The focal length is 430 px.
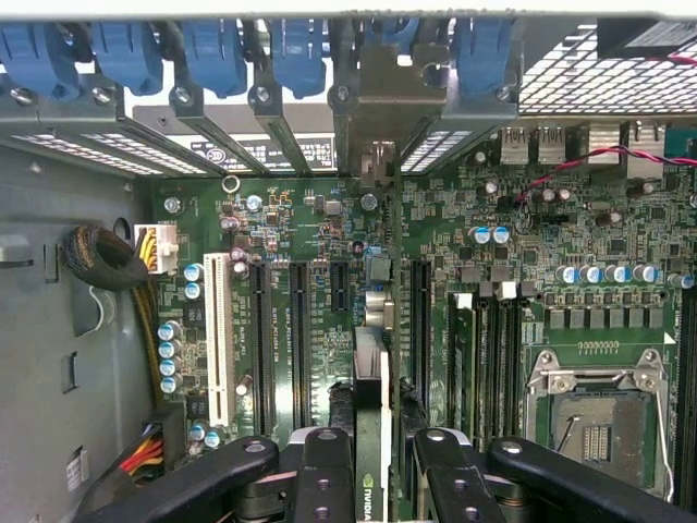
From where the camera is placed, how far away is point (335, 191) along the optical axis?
218mm

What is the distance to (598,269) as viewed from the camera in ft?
0.70

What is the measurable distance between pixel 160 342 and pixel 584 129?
8.93 inches

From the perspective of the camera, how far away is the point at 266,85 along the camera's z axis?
10.6cm

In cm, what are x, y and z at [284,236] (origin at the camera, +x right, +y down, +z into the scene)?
(-3.2, -1.5, 21.9)

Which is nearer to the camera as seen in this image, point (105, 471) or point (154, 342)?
point (105, 471)

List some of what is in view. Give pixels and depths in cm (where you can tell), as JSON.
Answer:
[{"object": "motherboard", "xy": [306, 218], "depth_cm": 21.8}, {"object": "CPU socket", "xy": [594, 418], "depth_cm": 22.6}, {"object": "gpu", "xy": [370, 376]}]

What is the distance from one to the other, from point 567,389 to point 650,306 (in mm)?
61

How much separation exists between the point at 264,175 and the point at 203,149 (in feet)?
0.20

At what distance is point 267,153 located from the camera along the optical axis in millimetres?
169

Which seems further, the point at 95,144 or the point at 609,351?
the point at 609,351

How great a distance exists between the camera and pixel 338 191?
0.22 meters

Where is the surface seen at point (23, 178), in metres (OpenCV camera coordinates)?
(-0.107, -0.029, 0.140)

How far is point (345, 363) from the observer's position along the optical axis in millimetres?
223

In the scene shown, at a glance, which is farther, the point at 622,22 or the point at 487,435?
the point at 487,435

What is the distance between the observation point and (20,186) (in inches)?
5.44

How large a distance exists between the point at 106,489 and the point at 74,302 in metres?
0.08

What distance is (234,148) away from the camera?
0.15 metres
